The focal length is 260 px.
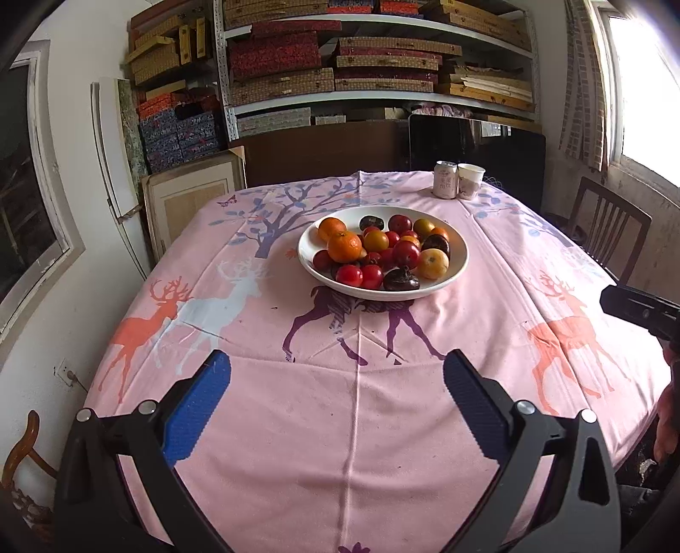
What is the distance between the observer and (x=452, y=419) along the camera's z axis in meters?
0.191

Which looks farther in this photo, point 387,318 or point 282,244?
point 282,244

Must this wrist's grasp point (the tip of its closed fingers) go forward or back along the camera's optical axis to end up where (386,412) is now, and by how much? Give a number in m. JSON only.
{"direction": "forward", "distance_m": 0.078}

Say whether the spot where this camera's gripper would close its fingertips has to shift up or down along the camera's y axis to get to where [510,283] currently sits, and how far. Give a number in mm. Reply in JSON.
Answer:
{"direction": "up", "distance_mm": 31}

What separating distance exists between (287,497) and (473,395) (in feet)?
0.541

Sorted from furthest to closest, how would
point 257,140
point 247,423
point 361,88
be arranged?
point 257,140 → point 361,88 → point 247,423

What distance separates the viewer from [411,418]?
0.656 feet

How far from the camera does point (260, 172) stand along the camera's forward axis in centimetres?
125.6

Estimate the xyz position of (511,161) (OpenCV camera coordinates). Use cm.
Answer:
(102.8, -69.4, 116.5)

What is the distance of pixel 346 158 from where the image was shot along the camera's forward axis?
1.259 m

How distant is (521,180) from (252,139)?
5.154ft

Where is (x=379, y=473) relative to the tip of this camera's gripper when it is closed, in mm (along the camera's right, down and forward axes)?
(34, 115, 31)

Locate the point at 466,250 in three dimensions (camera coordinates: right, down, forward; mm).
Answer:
(189, -44, 347)

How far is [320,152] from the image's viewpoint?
1238 mm

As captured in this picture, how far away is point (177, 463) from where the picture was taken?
160 mm

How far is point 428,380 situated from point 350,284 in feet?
0.462

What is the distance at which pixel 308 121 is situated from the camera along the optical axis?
1196 mm

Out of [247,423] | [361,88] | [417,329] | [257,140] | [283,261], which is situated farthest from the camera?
[257,140]

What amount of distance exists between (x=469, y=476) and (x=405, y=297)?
0.679ft

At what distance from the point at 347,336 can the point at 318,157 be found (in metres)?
1.194

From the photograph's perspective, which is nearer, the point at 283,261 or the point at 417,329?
the point at 417,329

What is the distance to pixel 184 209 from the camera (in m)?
1.232

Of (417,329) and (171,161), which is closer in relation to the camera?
(417,329)

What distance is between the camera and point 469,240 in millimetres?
433

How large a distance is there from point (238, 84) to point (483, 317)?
1.421 m

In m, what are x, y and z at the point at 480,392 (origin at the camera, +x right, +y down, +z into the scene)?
(0.049, 0.038, 0.073)

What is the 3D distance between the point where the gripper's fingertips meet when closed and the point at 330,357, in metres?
0.144
